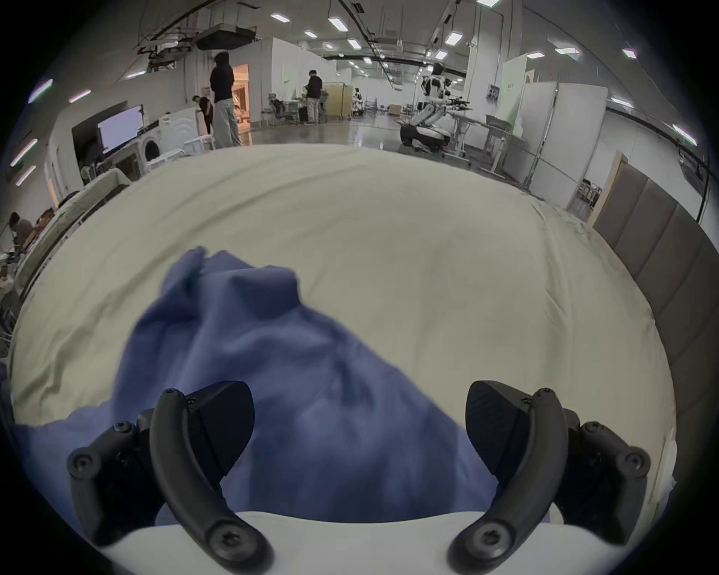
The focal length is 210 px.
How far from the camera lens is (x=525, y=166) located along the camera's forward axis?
2.157 metres

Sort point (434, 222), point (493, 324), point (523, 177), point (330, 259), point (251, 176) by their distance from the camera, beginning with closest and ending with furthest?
point (493, 324)
point (330, 259)
point (434, 222)
point (251, 176)
point (523, 177)

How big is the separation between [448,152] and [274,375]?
392.7 cm

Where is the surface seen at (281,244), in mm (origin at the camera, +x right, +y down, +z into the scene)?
(-77, -42, 198)

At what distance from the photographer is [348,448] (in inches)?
3.53

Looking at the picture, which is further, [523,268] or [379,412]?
[523,268]

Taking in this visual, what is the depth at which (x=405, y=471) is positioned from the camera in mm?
81

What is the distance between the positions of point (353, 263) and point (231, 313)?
107 millimetres

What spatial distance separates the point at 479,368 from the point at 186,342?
191mm

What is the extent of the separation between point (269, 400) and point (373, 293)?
0.105 meters

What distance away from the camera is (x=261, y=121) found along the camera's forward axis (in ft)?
14.923

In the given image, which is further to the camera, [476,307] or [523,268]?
[523,268]

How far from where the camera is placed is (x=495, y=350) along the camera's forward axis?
0.134m

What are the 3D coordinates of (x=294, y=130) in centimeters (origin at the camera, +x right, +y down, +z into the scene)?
(-152.5, -368.4, 397.1)

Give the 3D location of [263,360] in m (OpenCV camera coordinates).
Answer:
(-0.059, 0.044, 0.118)

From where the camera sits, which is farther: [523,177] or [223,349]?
[523,177]

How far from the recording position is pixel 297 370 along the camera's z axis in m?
0.117

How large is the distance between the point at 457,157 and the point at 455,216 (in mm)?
3340

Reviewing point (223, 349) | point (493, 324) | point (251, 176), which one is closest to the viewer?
point (223, 349)

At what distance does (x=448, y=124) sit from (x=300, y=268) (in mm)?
5193

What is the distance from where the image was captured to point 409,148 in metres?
2.915

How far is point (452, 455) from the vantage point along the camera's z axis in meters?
0.086

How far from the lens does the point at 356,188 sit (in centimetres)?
31.1
